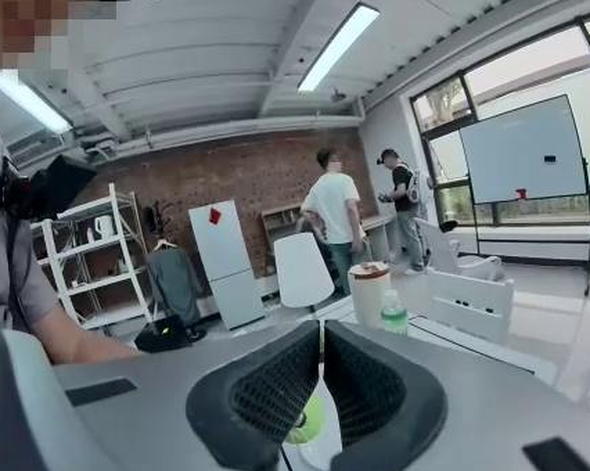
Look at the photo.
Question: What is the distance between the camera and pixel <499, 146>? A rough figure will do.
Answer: 137 cm, roughly.

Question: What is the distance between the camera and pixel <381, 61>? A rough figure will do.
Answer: 205 cm, roughly.

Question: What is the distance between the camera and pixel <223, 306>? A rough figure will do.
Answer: 240 cm, roughly.

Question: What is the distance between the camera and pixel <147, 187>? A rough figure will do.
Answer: 256 cm, roughly.

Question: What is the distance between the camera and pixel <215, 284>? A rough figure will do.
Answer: 235 cm, roughly.

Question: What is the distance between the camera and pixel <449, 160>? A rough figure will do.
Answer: 249 cm, roughly.

